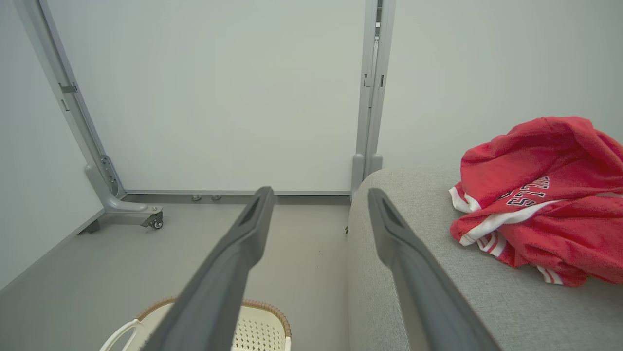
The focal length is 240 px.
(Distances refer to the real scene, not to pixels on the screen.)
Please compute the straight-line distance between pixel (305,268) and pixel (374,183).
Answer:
36.4cm
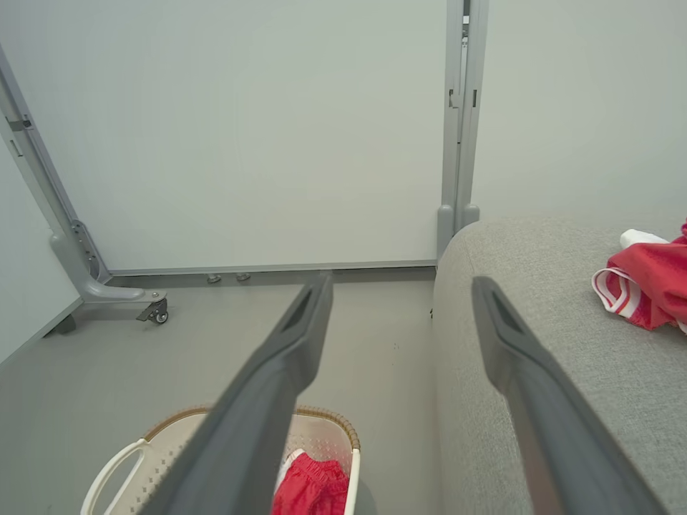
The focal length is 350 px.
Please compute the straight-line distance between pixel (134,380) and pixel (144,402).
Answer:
7.4cm
